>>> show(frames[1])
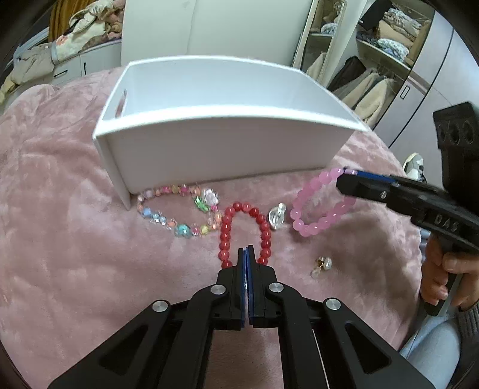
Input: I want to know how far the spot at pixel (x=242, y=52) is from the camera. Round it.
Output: 0.92 m
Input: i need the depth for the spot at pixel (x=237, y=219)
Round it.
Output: 0.19 m
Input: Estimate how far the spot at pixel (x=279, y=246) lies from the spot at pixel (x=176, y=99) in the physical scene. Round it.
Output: 0.26 m
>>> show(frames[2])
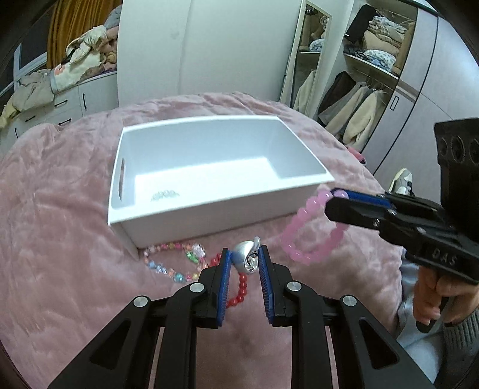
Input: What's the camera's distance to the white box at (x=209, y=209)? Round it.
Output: 0.20 m
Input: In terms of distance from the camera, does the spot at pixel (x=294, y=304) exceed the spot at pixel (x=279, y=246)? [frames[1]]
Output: no
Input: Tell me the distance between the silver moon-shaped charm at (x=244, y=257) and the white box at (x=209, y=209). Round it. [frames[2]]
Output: 0.10 m
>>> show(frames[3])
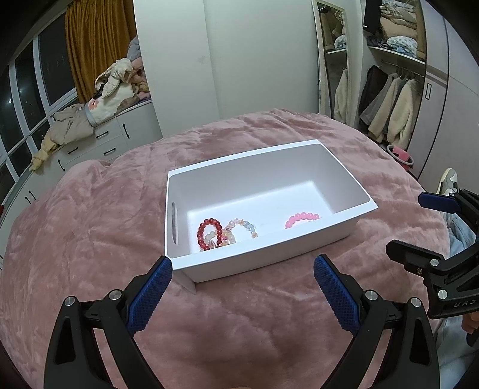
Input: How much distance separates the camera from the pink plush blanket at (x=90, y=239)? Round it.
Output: 0.29 m
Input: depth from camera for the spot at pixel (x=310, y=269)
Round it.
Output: 0.26 m
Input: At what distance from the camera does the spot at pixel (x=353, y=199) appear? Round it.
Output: 0.26 m
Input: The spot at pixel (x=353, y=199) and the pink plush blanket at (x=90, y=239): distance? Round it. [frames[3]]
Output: 0.52 m
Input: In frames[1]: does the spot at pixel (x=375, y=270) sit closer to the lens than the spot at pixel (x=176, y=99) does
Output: yes
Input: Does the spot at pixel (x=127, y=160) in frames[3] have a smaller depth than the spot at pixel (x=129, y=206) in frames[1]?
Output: no
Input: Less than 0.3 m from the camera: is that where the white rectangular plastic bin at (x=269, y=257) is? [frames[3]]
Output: yes
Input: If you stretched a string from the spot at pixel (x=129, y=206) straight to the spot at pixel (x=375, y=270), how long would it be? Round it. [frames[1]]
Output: 0.29 m
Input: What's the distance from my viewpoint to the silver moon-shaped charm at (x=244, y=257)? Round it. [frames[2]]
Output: 0.12 m
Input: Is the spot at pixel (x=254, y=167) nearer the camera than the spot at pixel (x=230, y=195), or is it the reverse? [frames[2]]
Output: the spot at pixel (x=230, y=195)
